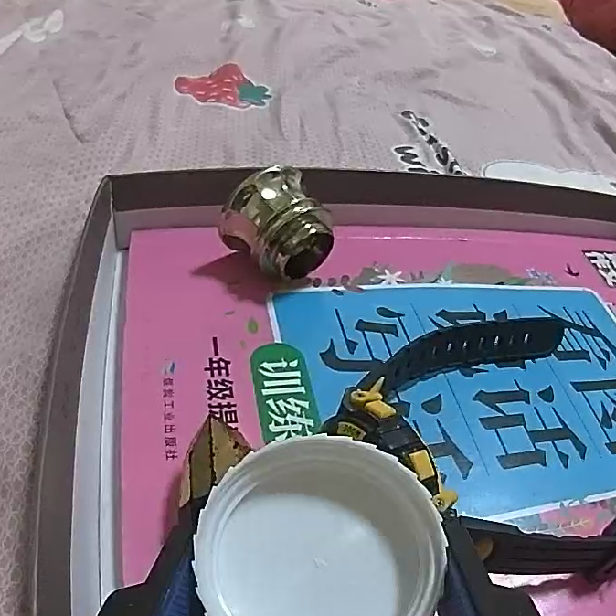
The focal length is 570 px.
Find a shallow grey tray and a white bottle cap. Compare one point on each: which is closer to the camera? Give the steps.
Shallow grey tray: pixel (69, 352), depth: about 16.4 cm
White bottle cap: pixel (321, 557), depth: about 11.2 cm
Depths: 11.2 < 16.4
Closer: white bottle cap
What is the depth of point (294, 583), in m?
0.109
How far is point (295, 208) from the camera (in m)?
0.210
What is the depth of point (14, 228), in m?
0.228
